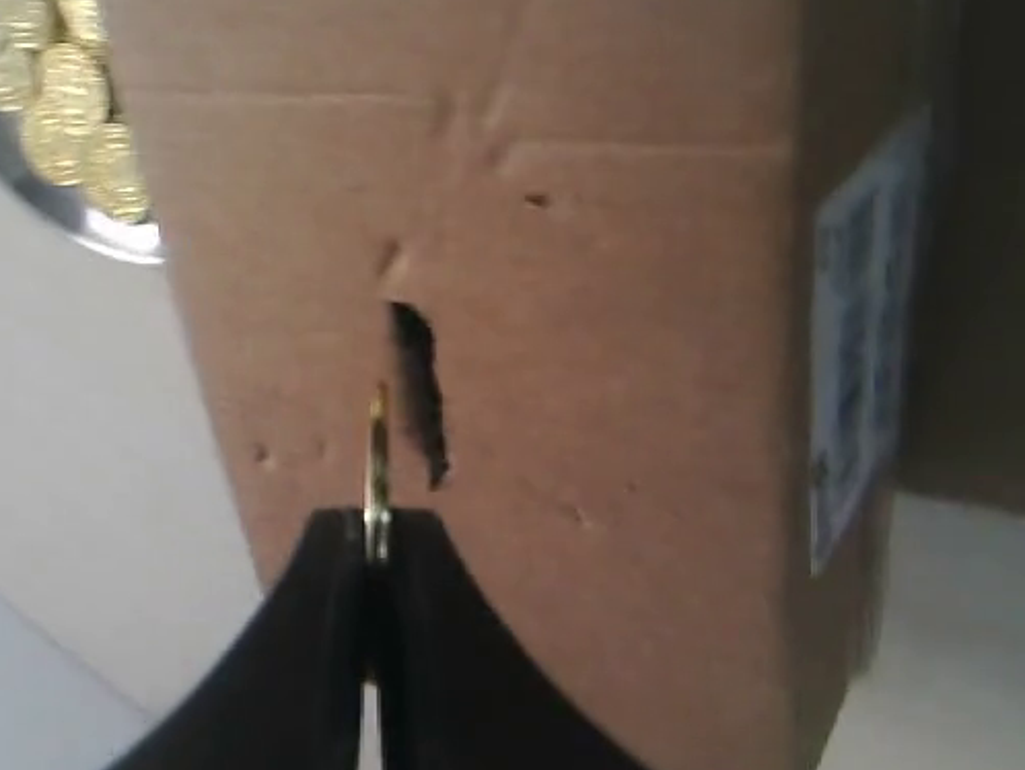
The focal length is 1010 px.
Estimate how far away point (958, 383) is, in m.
0.249
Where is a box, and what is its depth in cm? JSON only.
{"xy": [562, 114], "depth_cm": 15.4}
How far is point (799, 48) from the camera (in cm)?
13.2
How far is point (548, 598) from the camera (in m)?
0.207
